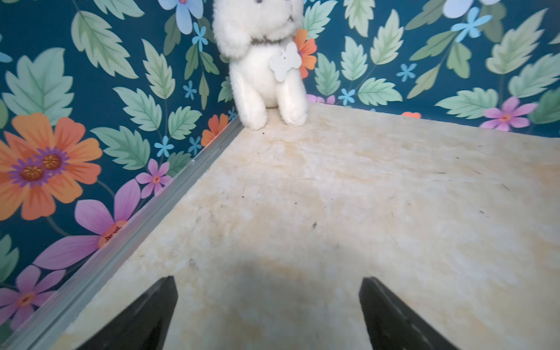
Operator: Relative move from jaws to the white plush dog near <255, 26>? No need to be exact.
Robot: Looks like 1 in left, 5 in up and 10 in forward.
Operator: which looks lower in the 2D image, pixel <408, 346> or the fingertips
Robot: Pixel <408, 346> is lower in the 2D image.
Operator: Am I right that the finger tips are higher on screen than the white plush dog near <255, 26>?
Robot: No.
